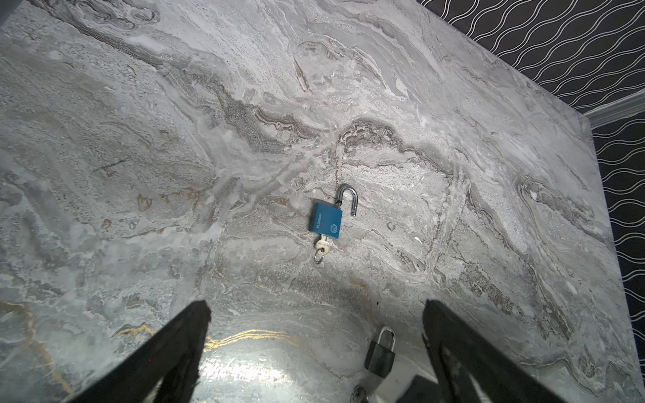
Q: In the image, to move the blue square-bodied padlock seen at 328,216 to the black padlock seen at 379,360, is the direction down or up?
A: down
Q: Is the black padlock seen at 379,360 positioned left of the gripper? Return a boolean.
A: False
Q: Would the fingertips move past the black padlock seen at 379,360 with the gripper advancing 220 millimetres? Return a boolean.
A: True
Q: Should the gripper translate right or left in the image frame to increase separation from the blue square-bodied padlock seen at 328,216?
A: left
